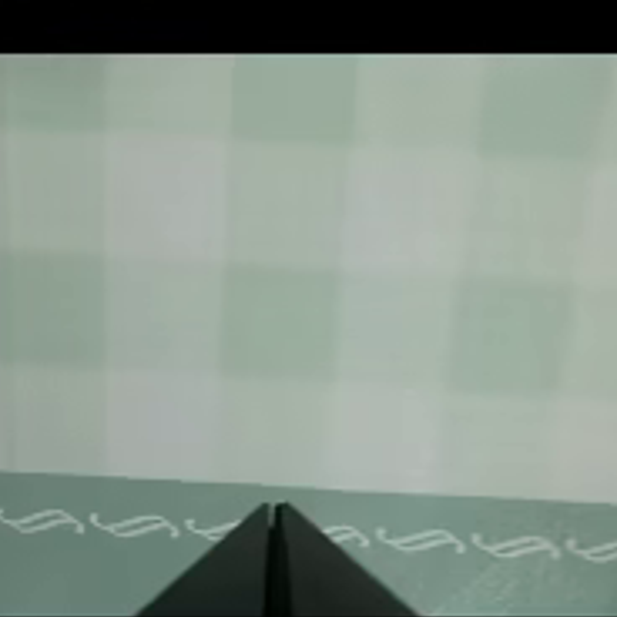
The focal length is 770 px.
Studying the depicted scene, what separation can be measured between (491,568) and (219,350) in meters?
0.136

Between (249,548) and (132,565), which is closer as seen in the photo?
(249,548)

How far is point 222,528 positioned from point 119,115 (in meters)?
0.154

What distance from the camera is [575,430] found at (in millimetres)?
289

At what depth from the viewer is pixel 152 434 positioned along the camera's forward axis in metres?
0.281

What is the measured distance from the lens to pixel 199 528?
0.286 metres

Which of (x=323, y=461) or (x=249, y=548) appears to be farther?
(x=323, y=461)

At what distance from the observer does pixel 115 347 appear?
0.274 m

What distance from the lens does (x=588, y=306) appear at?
281 millimetres

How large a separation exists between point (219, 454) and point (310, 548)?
12.8 cm

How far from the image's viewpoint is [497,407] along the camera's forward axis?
28.6 centimetres

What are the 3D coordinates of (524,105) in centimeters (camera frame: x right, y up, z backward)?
(7.1, 6.7, -26.7)

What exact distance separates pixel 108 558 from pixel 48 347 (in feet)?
0.279

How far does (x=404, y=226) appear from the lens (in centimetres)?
27.3

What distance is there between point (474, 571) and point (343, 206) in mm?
149

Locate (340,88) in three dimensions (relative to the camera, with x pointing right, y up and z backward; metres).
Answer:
(0.010, 0.072, -0.263)

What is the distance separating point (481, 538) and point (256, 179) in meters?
0.159

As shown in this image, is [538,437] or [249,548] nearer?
[249,548]

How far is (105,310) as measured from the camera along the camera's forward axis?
0.272m

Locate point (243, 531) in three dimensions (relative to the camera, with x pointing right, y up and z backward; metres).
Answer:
(-0.015, -0.050, -0.169)

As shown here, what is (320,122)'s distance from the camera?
265 mm
